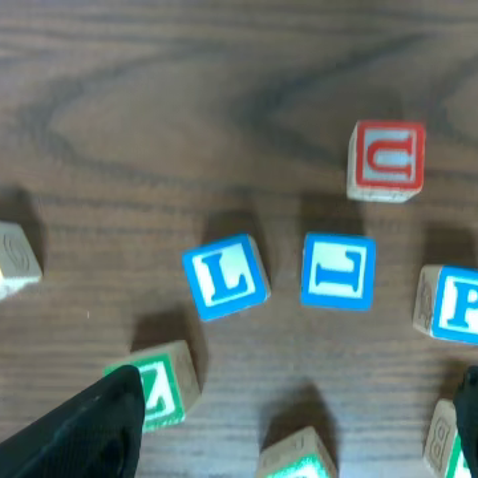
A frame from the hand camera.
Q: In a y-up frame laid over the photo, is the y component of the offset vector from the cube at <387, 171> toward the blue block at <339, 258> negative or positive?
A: negative
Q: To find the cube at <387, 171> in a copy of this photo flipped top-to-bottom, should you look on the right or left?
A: right
